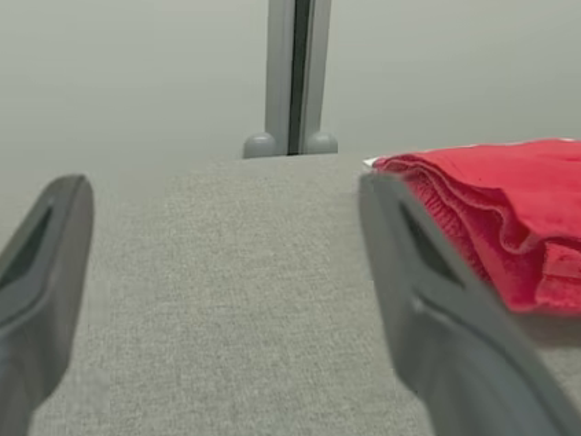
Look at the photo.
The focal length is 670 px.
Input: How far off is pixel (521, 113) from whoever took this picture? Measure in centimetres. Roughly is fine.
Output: Close to 87 centimeters.
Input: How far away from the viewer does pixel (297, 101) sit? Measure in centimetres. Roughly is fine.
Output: I'd say 83 centimeters.
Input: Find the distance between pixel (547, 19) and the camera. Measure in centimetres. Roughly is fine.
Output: About 81 centimeters.
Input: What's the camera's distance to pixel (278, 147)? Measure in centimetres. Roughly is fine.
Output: 84 centimeters.
